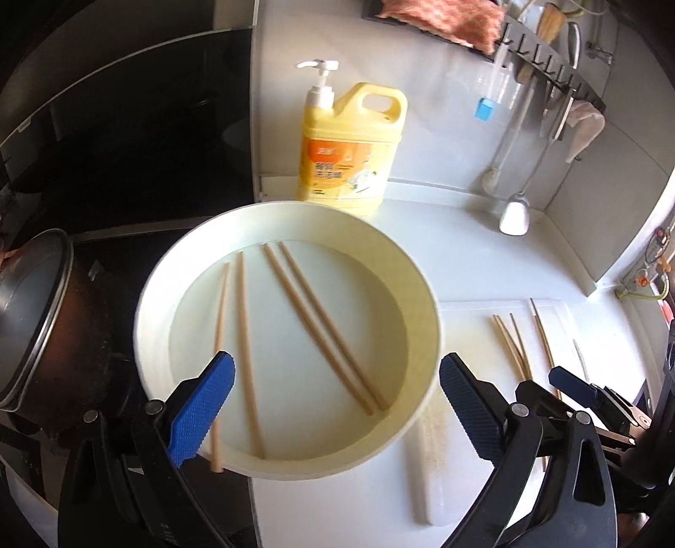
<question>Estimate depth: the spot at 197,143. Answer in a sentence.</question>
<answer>It's 27 cm away.</answer>
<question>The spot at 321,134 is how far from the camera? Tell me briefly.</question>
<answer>29 cm.</answer>
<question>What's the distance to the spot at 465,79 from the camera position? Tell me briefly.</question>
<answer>29 cm or so.</answer>
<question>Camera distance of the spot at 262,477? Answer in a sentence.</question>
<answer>It's roughly 13 cm from the lens.</answer>
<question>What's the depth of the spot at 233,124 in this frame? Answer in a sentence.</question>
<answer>It's 26 cm away.</answer>
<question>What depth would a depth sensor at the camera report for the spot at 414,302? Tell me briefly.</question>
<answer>Estimated at 27 cm.</answer>
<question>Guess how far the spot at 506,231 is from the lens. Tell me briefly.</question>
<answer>47 cm.</answer>
